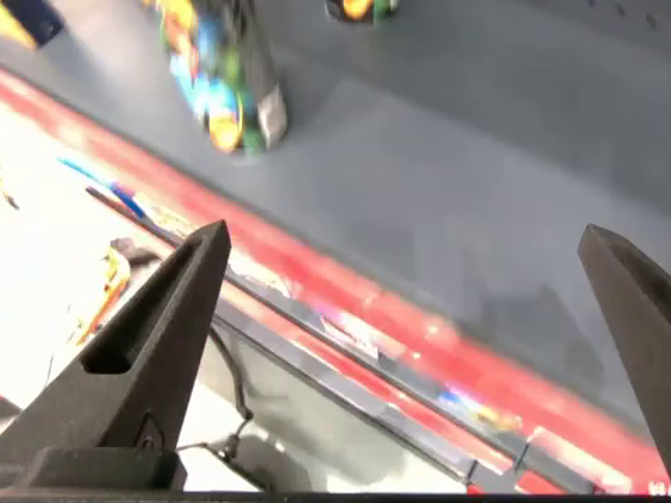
Of the surface at <530, 383> and the surface at <98, 41>, the camera is closer to the surface at <530, 383>.
Along the camera's viewing axis, the surface at <77, 119> is 40.7 cm out.
The straight-line distance between the surface at <467, 187> and the surface at <530, 383> is 14.4 cm.
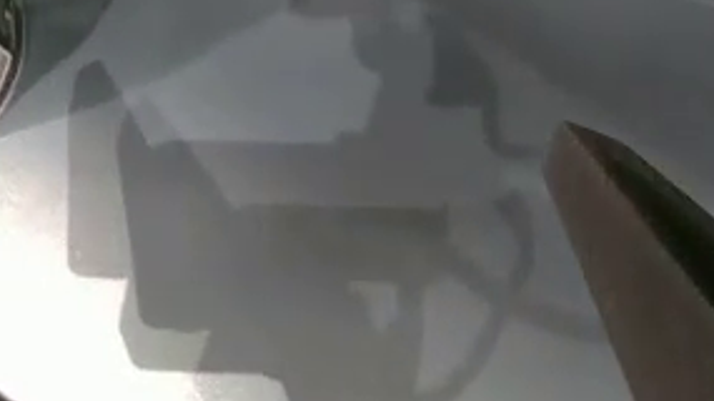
Of the surface at <630, 266> and the surface at <622, 116>, the camera is closer to the surface at <630, 266>.
Along the camera's viewing axis, the surface at <572, 387> is 22.7 cm out.
The straight-line distance between the surface at <179, 231> and the surface at <572, 387> is 10.8 cm.
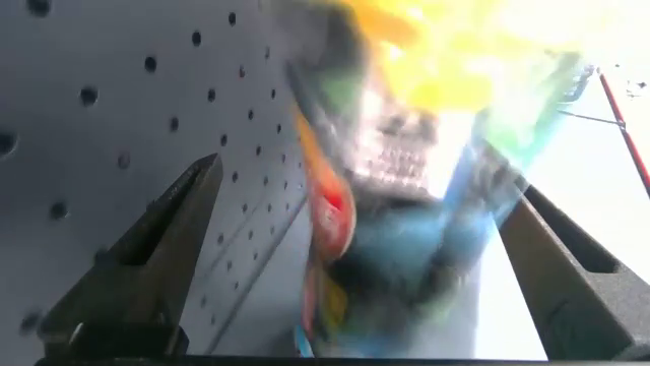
Of the surface at <73, 334> and the surface at <169, 283>, the camera is closer to the surface at <73, 334>.
Along the camera's viewing axis, the surface at <59, 144> is 8.7 cm out.
The straight-line distance between the surface at <254, 258> and the surface at <169, 283> is 13.0 cm.
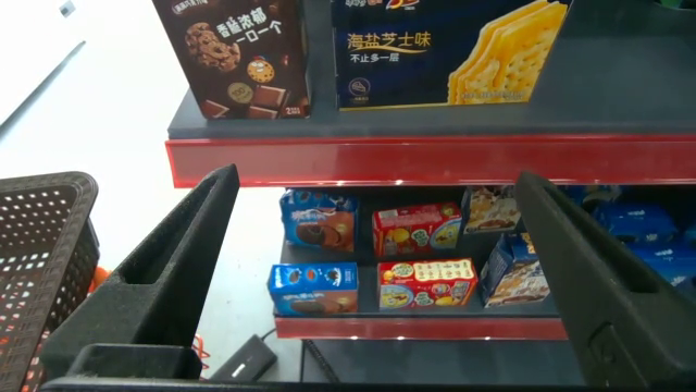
Of the surface at <150, 310> and the surface at <26, 354>, the camera is closer to the surface at <150, 310>.
Along the camera's viewing axis, the surface at <531, 98> is 29.3 cm out.
The straight-line distance between the surface at <531, 98> and the surface at <146, 98> is 198.7 cm.
